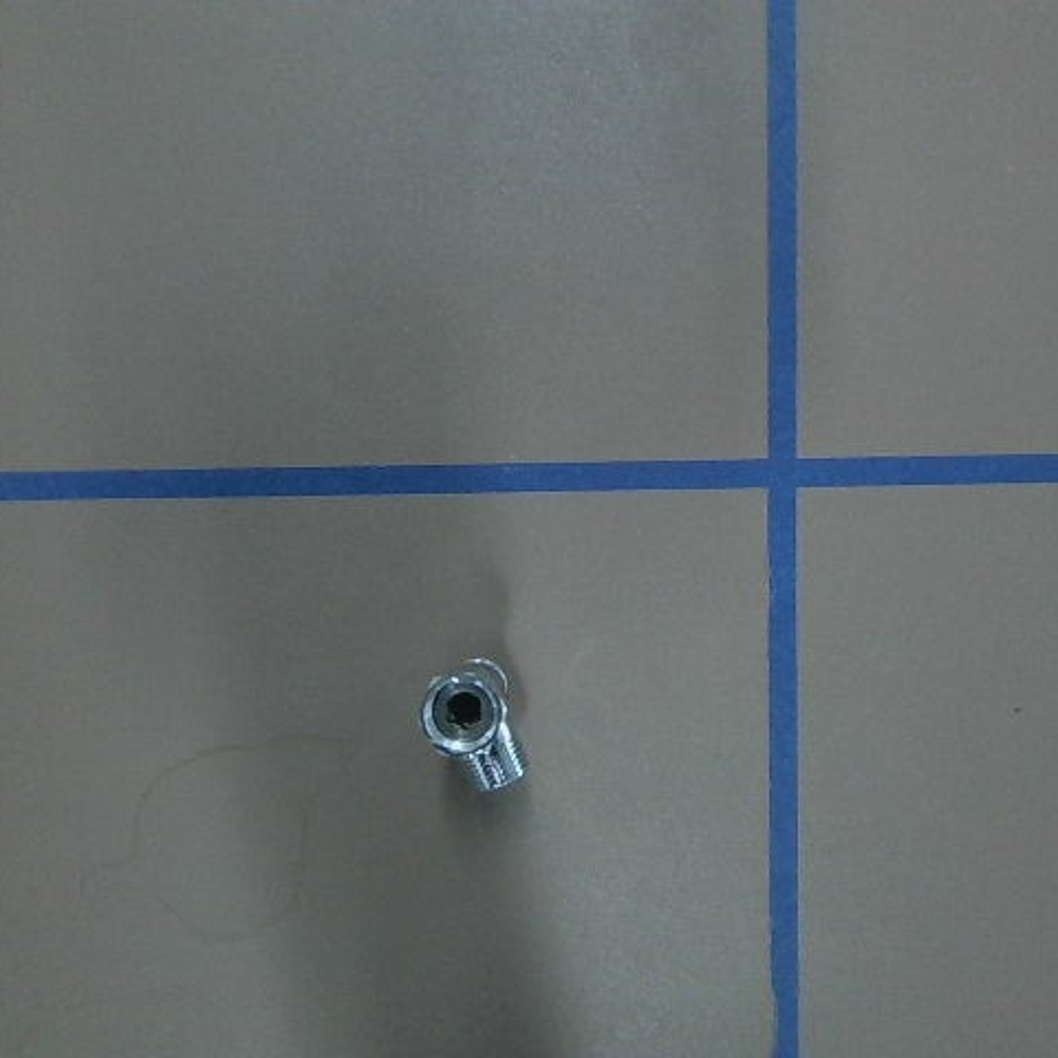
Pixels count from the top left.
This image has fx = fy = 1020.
will need to grip the ppr valve, how wide is it
Options: 1 cm | 2 cm
=> 2 cm
